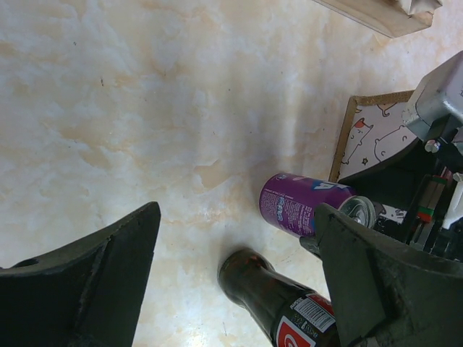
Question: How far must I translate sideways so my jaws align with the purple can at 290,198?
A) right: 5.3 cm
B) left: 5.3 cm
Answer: A

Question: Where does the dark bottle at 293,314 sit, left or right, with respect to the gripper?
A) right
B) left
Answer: A

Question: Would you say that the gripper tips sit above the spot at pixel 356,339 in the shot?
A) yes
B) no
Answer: A

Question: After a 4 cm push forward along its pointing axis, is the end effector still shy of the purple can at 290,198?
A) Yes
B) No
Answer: A

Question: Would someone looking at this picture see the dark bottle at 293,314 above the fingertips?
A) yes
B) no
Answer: B

